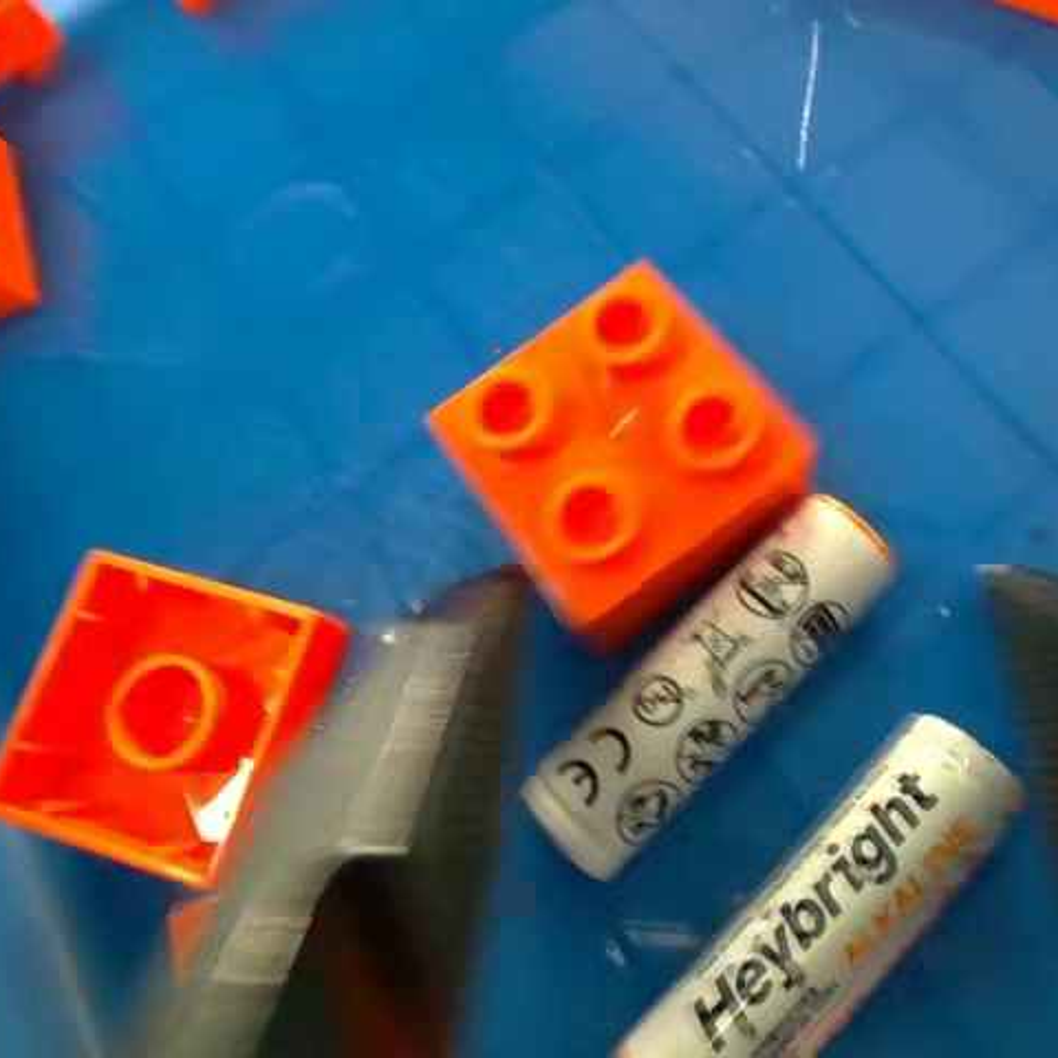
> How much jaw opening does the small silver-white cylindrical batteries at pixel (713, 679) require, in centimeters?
I'd estimate 1.4 cm.
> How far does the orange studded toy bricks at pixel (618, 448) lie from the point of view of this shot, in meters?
Its depth is about 0.099 m.
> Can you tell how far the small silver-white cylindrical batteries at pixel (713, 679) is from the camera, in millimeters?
About 99 mm from the camera.
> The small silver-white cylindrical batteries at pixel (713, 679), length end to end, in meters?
Around 0.051 m long.
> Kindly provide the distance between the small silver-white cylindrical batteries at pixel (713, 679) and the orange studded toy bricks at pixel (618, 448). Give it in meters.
That's roughly 0.028 m.
